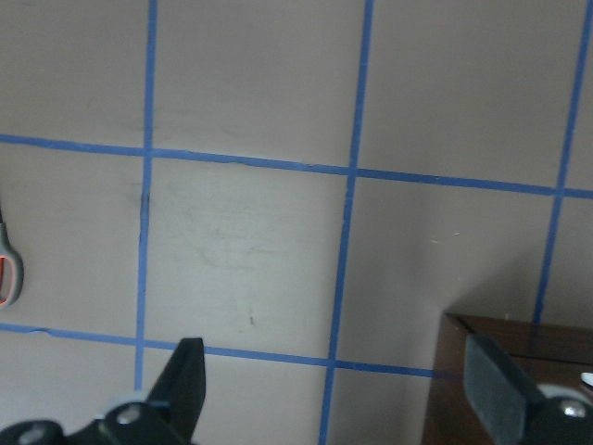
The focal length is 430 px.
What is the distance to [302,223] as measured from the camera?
0.49 metres

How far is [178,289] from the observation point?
20.59 inches

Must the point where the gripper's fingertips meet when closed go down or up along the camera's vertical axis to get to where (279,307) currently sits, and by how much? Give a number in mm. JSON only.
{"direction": "down", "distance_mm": 44}

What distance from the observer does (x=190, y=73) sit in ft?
1.56

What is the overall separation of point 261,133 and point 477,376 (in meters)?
0.39

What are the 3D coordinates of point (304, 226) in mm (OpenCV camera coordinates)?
(4, 6, 491)

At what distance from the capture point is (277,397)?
0.53m

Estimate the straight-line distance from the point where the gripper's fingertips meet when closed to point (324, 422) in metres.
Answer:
0.41

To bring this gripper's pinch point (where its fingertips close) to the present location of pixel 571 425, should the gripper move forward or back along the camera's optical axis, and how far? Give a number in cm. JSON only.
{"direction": "back", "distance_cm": 6.5}

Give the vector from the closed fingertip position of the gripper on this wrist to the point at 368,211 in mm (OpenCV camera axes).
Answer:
(64, -69, 318)

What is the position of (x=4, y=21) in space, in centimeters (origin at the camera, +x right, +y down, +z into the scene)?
(-34.1, -22.9, 48.8)

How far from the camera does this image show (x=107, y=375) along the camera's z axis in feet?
1.82

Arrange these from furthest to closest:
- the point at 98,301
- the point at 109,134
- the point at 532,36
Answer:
the point at 98,301, the point at 109,134, the point at 532,36

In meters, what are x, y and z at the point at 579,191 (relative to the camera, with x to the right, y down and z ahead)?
(0.293, -0.032, 0.448)

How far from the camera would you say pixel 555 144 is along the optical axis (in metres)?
0.44

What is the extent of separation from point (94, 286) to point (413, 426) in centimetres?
42.8

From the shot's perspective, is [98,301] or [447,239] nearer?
[447,239]

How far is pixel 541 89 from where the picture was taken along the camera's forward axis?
437 millimetres

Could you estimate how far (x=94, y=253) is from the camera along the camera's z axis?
528 millimetres

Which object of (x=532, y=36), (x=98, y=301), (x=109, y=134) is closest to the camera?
(x=532, y=36)

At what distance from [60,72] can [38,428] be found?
1.657ft

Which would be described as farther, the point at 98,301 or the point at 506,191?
the point at 98,301

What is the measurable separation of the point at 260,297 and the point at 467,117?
30.6 cm

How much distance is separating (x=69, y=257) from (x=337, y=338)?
0.35m

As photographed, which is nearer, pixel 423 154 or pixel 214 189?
pixel 423 154

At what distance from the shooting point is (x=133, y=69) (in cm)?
48.4

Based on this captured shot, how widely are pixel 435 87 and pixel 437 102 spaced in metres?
0.01
